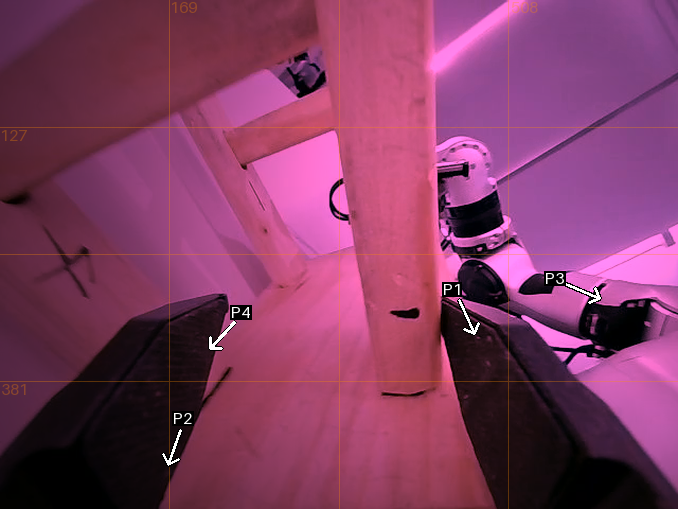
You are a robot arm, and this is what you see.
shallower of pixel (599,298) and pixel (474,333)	pixel (474,333)
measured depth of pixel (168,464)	7.7 cm
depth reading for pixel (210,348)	9.4 cm
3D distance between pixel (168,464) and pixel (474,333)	8.0 cm
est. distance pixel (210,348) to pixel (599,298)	40.1 cm
